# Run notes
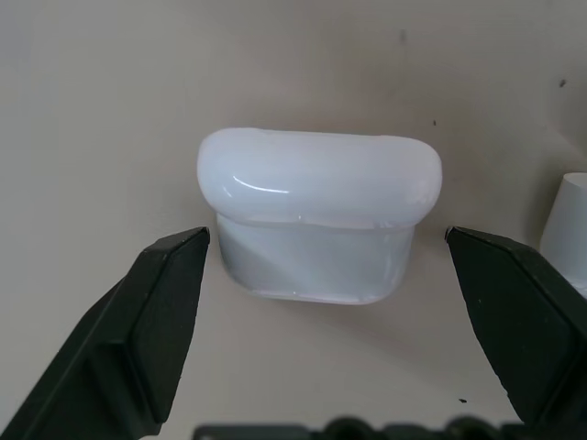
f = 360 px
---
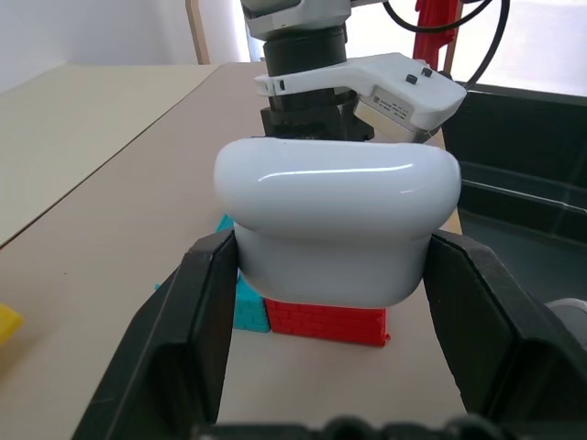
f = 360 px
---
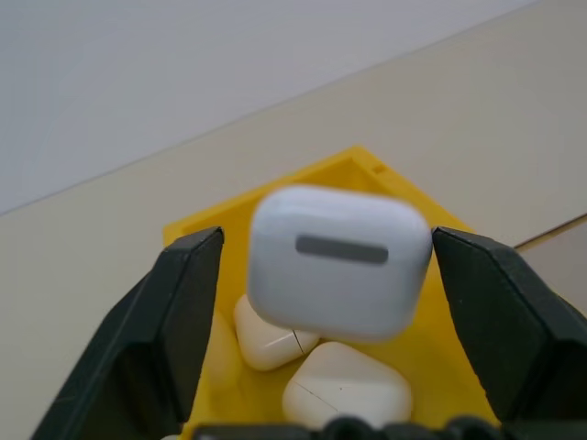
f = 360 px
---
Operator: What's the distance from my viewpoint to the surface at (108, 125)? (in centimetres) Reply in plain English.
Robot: About 45 cm from the camera.
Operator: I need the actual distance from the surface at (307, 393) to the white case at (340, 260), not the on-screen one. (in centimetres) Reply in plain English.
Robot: About 9 cm apart.
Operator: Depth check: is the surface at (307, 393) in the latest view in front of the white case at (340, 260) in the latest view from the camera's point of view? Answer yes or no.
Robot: no
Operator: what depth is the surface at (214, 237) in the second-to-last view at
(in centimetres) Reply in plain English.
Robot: About 9 cm from the camera.
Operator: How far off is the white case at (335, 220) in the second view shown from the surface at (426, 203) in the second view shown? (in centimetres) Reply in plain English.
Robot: I get 2 cm.
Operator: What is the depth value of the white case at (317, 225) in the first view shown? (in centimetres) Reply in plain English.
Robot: It's roughly 8 cm from the lens.
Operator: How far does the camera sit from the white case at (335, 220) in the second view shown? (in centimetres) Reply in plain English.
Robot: Approximately 8 cm.
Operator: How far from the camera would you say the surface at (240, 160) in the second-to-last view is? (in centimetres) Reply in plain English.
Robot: Roughly 8 cm from the viewpoint.
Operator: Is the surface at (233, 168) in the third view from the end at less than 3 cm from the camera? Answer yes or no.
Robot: no
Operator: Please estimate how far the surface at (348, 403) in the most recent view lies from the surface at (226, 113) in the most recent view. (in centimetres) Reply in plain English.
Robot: Close to 42 cm.
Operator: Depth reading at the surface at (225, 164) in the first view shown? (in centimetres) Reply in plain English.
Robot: Around 7 cm.
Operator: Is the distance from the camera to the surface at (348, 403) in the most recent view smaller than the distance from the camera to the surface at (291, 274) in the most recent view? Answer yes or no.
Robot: no
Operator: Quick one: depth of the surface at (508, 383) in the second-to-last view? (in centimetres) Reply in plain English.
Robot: It's about 6 cm away.
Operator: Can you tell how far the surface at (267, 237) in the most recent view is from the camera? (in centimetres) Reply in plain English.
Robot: That's 9 cm.
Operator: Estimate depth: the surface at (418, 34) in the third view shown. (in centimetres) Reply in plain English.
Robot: Somewhere near 52 cm.
